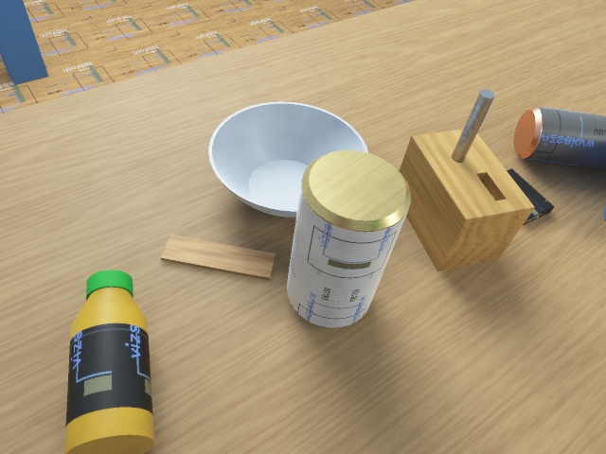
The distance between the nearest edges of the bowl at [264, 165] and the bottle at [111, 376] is 9.8 centimetres.
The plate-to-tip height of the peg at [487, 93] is 6.2 centimetres.
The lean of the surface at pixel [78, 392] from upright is 53°.
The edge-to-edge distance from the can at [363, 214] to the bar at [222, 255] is 1.4 centimetres.
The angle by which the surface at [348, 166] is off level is 0°.
